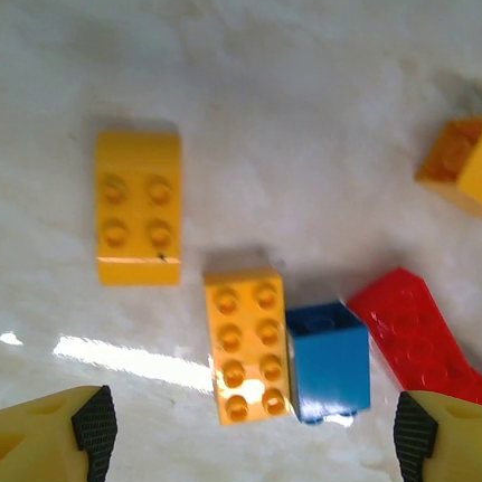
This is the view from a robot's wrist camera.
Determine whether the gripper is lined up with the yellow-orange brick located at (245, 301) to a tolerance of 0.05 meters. yes
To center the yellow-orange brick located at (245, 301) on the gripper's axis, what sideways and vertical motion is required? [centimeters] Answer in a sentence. The alignment correction needed for the yellow-orange brick located at (245, 301) in the tool frame is 0.4 centimeters left and 2.5 centimeters down.
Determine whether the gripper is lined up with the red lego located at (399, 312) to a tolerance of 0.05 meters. no
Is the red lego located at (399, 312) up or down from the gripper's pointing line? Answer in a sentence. In the gripper's frame, pointing straight at the red lego located at (399, 312) requires the gripper to move down.
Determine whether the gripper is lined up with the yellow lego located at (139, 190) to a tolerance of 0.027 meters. no
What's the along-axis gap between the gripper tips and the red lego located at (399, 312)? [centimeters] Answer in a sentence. In the gripper's forward direction, the gap from the tips to the red lego located at (399, 312) measures 8.9 centimeters.
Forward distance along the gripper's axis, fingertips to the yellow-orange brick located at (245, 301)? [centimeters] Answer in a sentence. Projected onto the approach axis, the distance from the fingertips to the yellow-orange brick located at (245, 301) comes to 8.2 centimeters.
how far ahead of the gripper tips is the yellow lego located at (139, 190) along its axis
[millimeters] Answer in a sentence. For the fingertips to be even with the yellow lego located at (139, 190), the arm must advance 86 millimeters.
